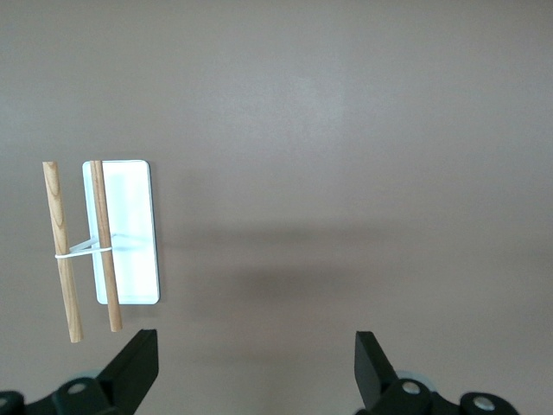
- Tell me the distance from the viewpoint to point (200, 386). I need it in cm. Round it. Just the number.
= 58
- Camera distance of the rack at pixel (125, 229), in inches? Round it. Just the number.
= 21
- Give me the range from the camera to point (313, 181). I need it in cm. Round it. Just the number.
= 52
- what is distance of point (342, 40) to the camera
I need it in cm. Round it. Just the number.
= 49
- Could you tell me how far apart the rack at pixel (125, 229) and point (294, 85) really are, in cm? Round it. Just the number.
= 35
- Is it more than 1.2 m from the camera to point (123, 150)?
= No.
